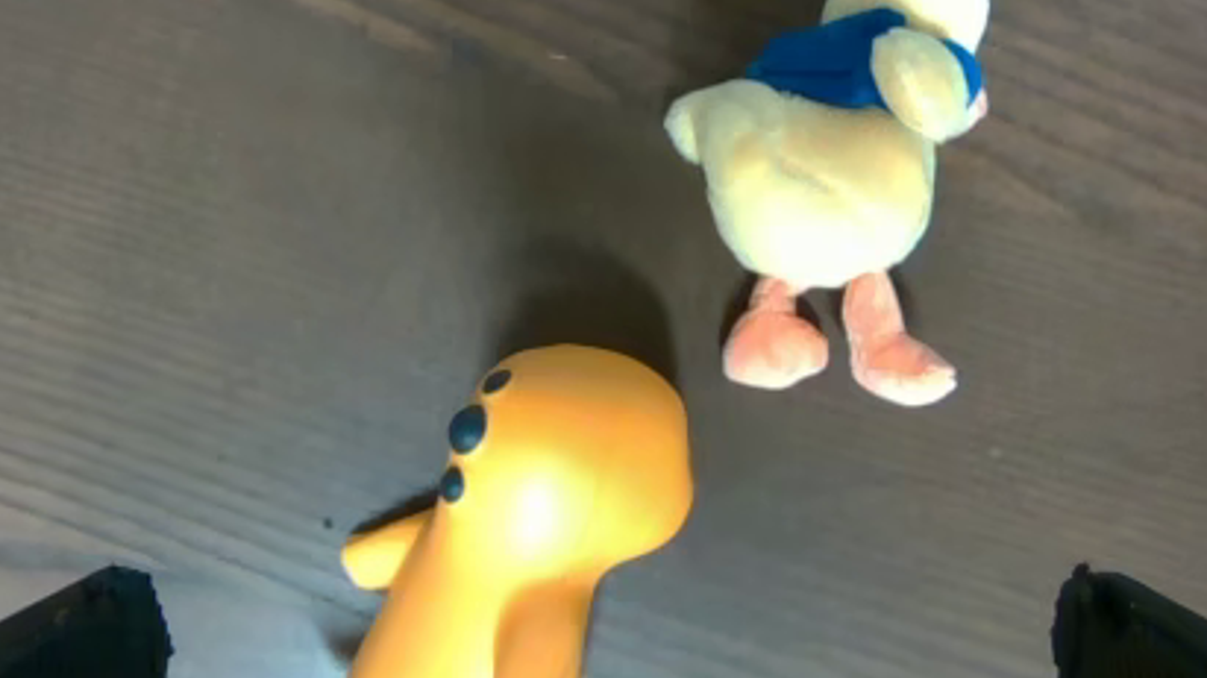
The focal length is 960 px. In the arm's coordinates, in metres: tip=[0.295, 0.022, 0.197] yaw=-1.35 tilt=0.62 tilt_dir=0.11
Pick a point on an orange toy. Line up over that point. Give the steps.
Orange toy: pixel (565, 491)
Spot straight below the gripper: (553, 512)
Offset right in the image: about 0.002 m
Offset up in the image: about 0.005 m
Image right, in the arm's axes = (cos(yaw), sin(yaw)) = (cos(-1.35), sin(-1.35)) = (0.219, -0.976)
Image up, in the arm's axes = (-sin(yaw), cos(yaw)) = (0.976, 0.219)
Move = offset right * image right + offset up * image up = 0.002 * (0.219, -0.976) + 0.005 * (0.976, 0.219) = (0.005, -0.001) m
New position = tip + move = (0.295, 0.022) + (0.005, -0.001) = (0.300, 0.021) m
Length of the move = sqrt(0.005^2 + (-0.001)^2) = 0.005 m
Lined up before moving (within 0.02 m)? 0.005 < 0.02, so yes
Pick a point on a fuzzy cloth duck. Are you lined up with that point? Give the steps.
Fuzzy cloth duck: pixel (812, 136)
Spot straight below the gripper: (553, 512)
Offset right in the image: about 0.067 m
Offset up in the image: about 0.098 m
Image right, in the arm's axes = (cos(yaw), sin(yaw)) = (cos(-1.35), sin(-1.35)) = (0.219, -0.976)
Image up, in the arm's axes = (-sin(yaw), cos(yaw)) = (0.976, 0.219)
Move = offset right * image right + offset up * image up = 0.067 * (0.219, -0.976) + 0.098 * (0.976, 0.219) = (0.110, -0.044) m
New position = tip + move = (0.295, 0.022) + (0.110, -0.044) = (0.405, -0.022) m
Length of the move = sqrt(0.110^2 + (-0.044)^2) = 0.118 m
Lined up (within 0.02 m)? 0.118 >= 0.02, so no
